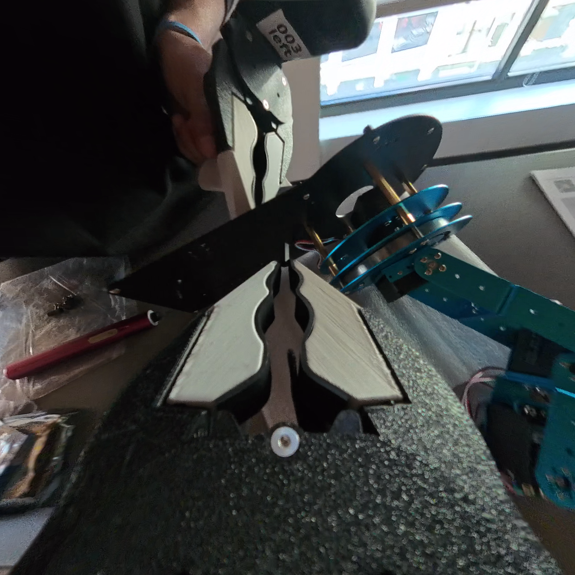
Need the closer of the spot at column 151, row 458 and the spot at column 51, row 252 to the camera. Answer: the spot at column 151, row 458
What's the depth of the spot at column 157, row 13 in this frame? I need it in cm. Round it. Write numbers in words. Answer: twenty-one centimetres
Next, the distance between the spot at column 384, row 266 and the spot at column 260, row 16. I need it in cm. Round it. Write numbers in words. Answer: twenty-one centimetres
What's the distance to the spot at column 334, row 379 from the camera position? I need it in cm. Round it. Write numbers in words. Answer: seven centimetres
